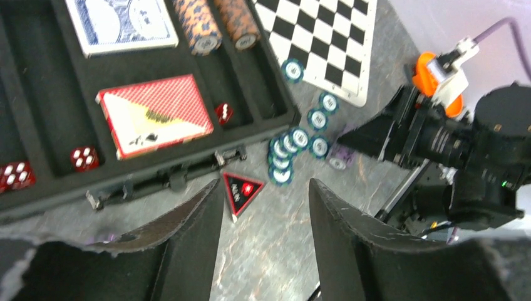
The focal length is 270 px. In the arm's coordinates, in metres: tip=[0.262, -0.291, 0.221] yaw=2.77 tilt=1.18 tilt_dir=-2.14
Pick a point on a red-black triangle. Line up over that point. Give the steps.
Red-black triangle: pixel (244, 187)
Going straight down, the gripper lands at: (197, 205)
Error right in the image ≈ 0.058 m
Error up in the image ≈ 0.024 m
Image right, in the arm's axes = (cos(yaw), sin(yaw)) = (cos(2.77), sin(2.77)) = (-0.932, 0.363)
Image up, in the arm's axes = (-sin(yaw), cos(yaw)) = (-0.363, -0.932)
Move = error right × image right + error up × image up = 0.058 × (-0.932, 0.363) + 0.024 × (-0.363, -0.932) = (-0.063, -0.001) m
Goal = tip + move = (0.262, -0.291) + (-0.063, -0.001) = (0.199, -0.292) m
Distance to move = √((-0.063)² + (-0.001)²) = 0.063 m
Lined up before the move (within 0.02 m)? 0.063 ≥ 0.02, so no
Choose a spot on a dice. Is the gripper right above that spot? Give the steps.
Dice: pixel (83, 159)
Going straight down, the gripper lands at: (197, 205)
Error right in the image ≈ -0.114 m
Error up in the image ≈ 0.035 m
Image right, in the arm's axes = (cos(yaw), sin(yaw)) = (cos(2.77), sin(2.77)) = (-0.932, 0.363)
Image up, in the arm's axes = (-sin(yaw), cos(yaw)) = (-0.363, -0.932)
Move = error right × image right + error up × image up = -0.114 × (-0.932, 0.363) + 0.035 × (-0.363, -0.932) = (0.094, -0.074) m
Goal = tip + move = (0.262, -0.291) + (0.094, -0.074) = (0.356, -0.365) m
Distance to move = √(0.094² + (-0.074)²) = 0.120 m
Lined up (within 0.02 m)? 0.120 ≥ 0.02, so no
